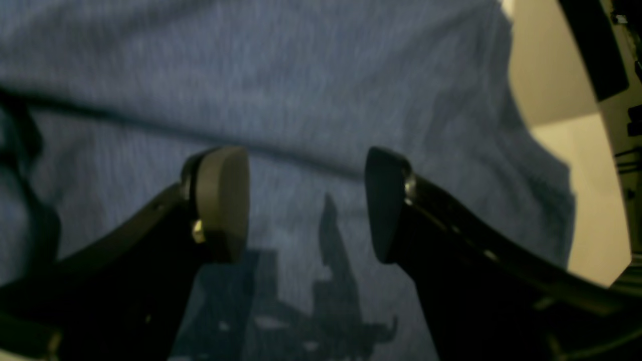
what is distance of pixel 359,139 to the camera
[A] 195 mm
[B] 388 mm
[C] 275 mm
Answer: A
300 mm: is the blue cloth located at 321,75 farther than that from the camera?
[A] Yes
[B] No
Answer: B
For pixel 116,182 and pixel 370,60, whose distance to the camera is larger?
[A] pixel 116,182
[B] pixel 370,60
Answer: B
Distance between pixel 265,193 and the blue cloth located at 321,75 please
[A] 172 mm
[B] 90 mm
Answer: B
In this photo, does pixel 114,51 lie less than 80 mm from the point the shot was taken from?
[A] Yes
[B] No
Answer: B
What's the distance to pixel 175,120 from the camera position?
[A] 79 mm
[B] 159 mm
Answer: B
How far from the camera would you say pixel 265,193 is?
[A] 173 mm
[B] 84 mm
Answer: A
